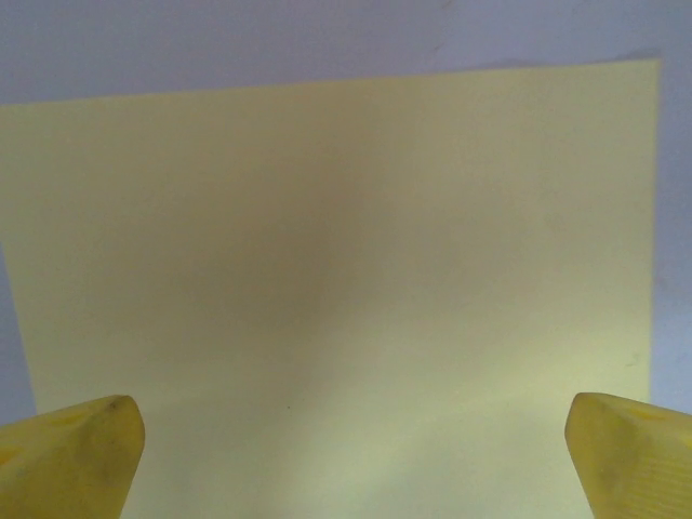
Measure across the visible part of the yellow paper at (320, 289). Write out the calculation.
Real size: about 19.9 cm
Edges: (13, 289), (650, 289)
Size in the image = 650 - 13 = 637 px
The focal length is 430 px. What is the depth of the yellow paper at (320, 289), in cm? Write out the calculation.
Depth = focal length * real size / size in the image = 430 * 19.9 / 637 = 13.4 cm
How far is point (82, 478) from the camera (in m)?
0.076
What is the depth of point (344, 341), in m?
0.133
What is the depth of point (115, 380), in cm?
12.9
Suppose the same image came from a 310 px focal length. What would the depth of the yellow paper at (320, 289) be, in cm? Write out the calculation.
Depth = focal length * real size / size in the image = 310 * 19.9 / 637 = 9.7 cm
